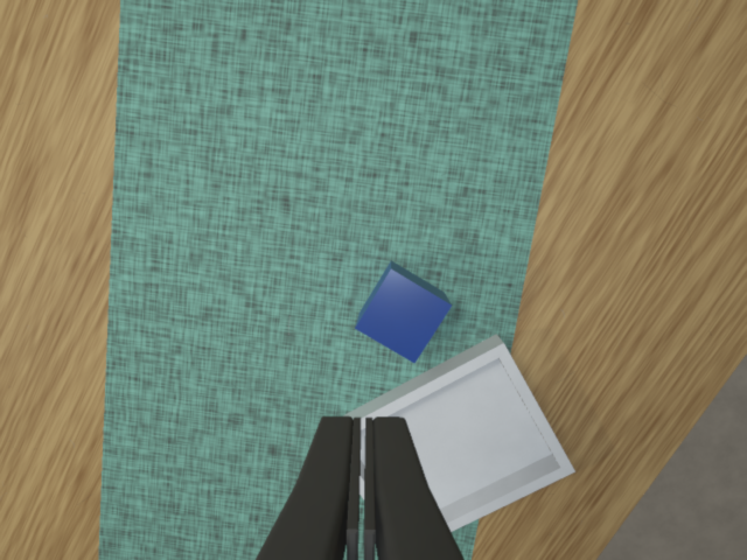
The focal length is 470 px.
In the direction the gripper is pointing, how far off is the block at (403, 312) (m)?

0.137 metres.

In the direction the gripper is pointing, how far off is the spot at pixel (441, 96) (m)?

0.174 metres.

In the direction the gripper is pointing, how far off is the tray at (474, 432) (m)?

0.167 metres.

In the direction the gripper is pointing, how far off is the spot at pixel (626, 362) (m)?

0.167 metres.

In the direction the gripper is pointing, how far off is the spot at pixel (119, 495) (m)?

0.181 metres.

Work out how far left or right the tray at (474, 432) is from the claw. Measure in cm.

6.5 centimetres right.

